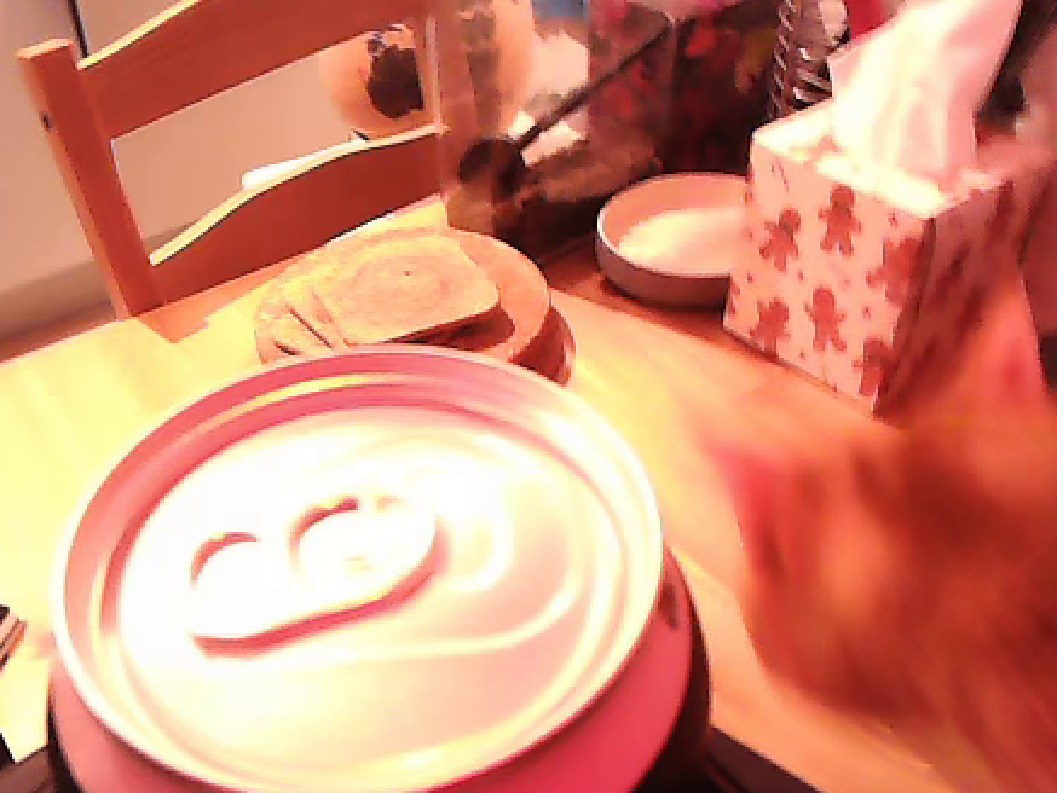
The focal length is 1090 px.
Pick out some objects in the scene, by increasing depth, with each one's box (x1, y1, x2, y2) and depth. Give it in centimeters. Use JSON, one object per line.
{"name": "gingerbread print tissue box", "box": [726, 106, 1052, 411], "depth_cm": 56.5}
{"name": "small round dish", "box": [595, 174, 747, 309], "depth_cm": 71.2}

